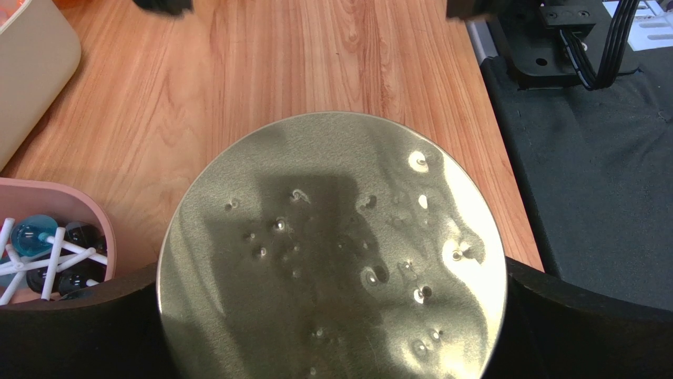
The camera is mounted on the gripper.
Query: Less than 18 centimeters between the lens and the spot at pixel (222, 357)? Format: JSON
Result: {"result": true}
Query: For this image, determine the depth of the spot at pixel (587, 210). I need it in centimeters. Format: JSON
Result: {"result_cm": 16}
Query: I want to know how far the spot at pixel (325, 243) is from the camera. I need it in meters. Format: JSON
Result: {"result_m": 0.08}
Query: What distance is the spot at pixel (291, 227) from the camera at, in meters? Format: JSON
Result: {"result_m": 0.08}
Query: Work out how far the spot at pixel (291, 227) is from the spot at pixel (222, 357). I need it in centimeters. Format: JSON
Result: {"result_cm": 3}
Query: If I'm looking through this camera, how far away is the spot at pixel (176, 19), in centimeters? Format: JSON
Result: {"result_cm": 23}
